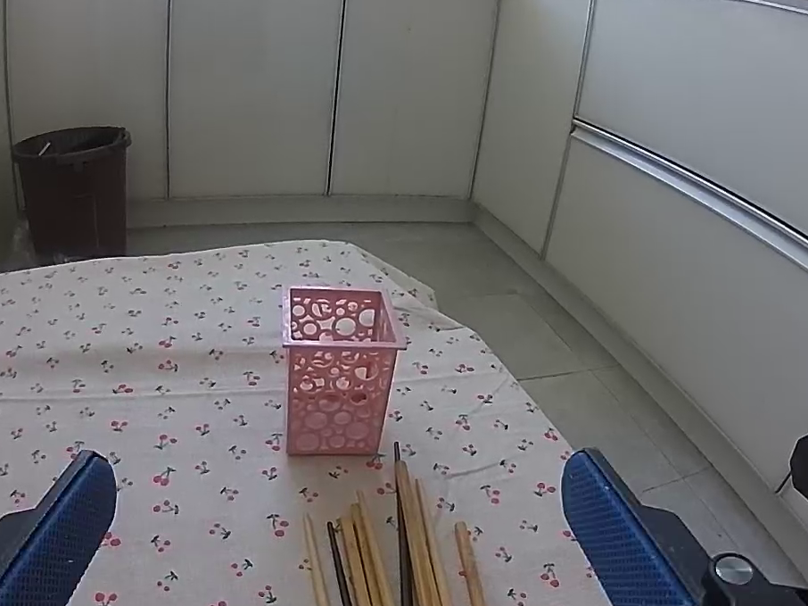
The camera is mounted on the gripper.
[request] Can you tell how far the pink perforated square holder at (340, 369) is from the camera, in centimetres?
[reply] 34.7 centimetres
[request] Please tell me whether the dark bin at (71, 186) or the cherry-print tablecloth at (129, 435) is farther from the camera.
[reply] the dark bin
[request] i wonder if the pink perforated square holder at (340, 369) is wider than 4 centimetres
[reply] yep
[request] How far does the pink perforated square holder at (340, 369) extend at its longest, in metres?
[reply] 0.121 metres
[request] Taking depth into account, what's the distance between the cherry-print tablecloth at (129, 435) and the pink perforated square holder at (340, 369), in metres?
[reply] 0.171 metres
